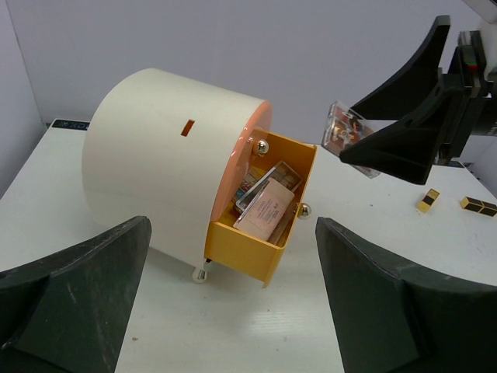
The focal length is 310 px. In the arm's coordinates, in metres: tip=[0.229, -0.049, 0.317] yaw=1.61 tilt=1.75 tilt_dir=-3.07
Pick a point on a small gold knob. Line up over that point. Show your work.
Small gold knob: at (304, 211)
Where the gripper would land: below the image
Offset right in the image ≈ 0.122 m
Offset up in the image ≈ 0.193 m
Image right, in the arm's axes = (cos(yaw), sin(yaw)) = (cos(1.61), sin(1.61)) = (-0.039, 0.999)
Image up, in the arm's axes = (-sin(yaw), cos(yaw)) = (-0.999, -0.039)
Move = offset right × image right + offset up × image up = 0.122 × (-0.039, 0.999) + 0.193 × (-0.999, -0.039) = (-0.198, 0.114) m
Target = tip + move = (0.229, -0.049) + (-0.198, 0.114) = (0.031, 0.065) m
Length of the move = √((-0.198)² + 0.114²) = 0.228 m
Already lined up (within 0.02 m)? 0.228 ≥ 0.02, so no
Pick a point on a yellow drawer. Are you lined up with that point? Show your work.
Yellow drawer: at (244, 252)
Where the gripper would land: below the image
Offset right in the image ≈ 0.038 m
Offset up in the image ≈ 0.113 m
Image right, in the arm's axes = (cos(yaw), sin(yaw)) = (cos(1.61), sin(1.61)) = (-0.039, 0.999)
Image up, in the arm's axes = (-sin(yaw), cos(yaw)) = (-0.999, -0.039)
Move = offset right × image right + offset up × image up = 0.038 × (-0.039, 0.999) + 0.113 × (-0.999, -0.039) = (-0.114, 0.034) m
Target = tip + move = (0.229, -0.049) + (-0.114, 0.034) = (0.115, -0.015) m
Length of the move = √((-0.114)² + 0.034²) = 0.119 m
Lined up (within 0.02 m)? 0.119 ≥ 0.02, so no
